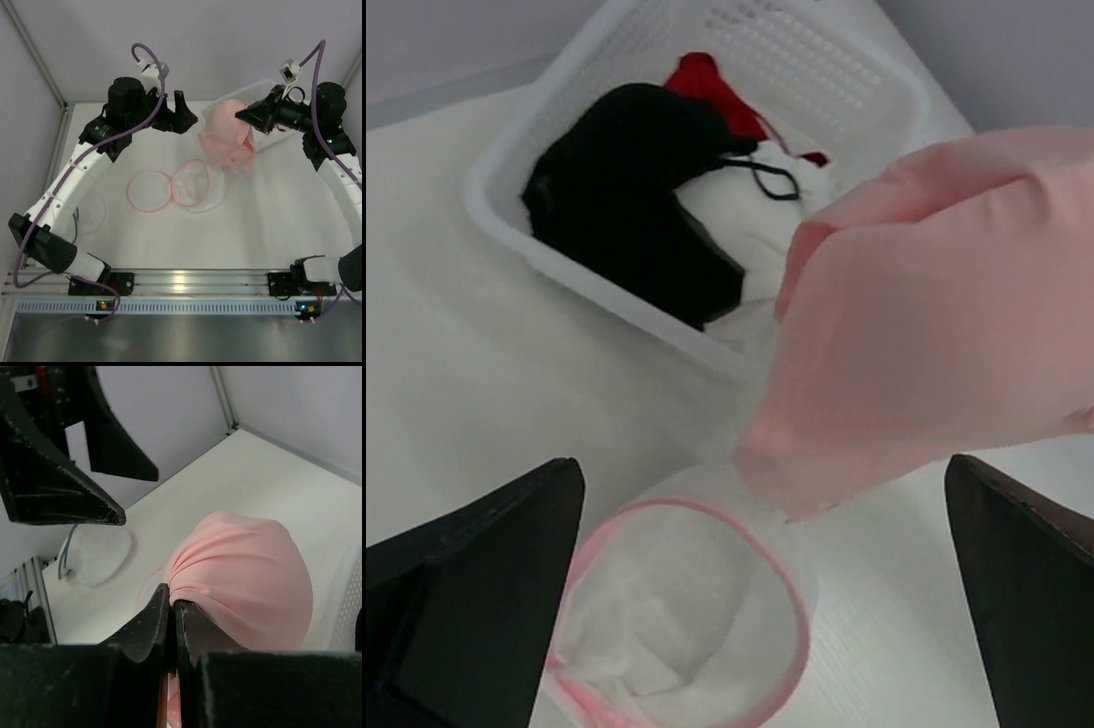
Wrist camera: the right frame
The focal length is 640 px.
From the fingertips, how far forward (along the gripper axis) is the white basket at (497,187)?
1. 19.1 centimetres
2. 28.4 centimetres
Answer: 2
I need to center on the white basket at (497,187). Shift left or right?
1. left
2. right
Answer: 1
